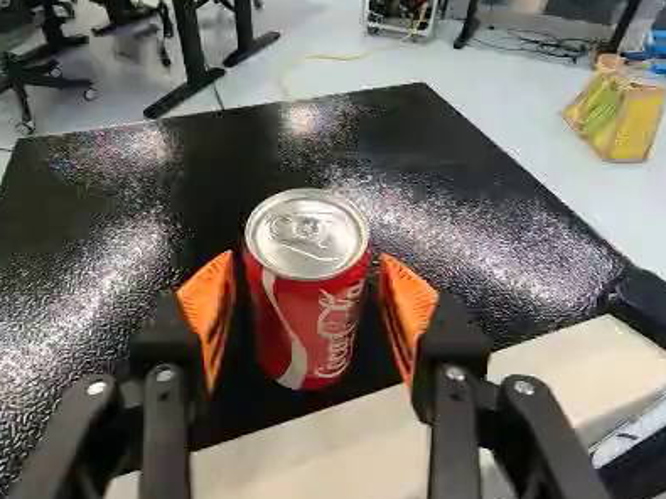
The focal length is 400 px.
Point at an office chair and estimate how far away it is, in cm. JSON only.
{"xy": [5, 34], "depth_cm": 164.2}
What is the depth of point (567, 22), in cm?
279.3
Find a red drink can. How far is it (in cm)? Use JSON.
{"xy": [307, 307], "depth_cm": 17.2}
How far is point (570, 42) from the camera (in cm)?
278.6
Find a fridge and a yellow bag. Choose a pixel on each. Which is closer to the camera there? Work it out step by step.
Fridge: at (88, 285), depth ≈ 27.4 cm
Yellow bag: at (617, 113), depth ≈ 172.3 cm
Comparison: 27.4 < 172.3
Closer to the camera: fridge
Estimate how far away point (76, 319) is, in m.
0.256
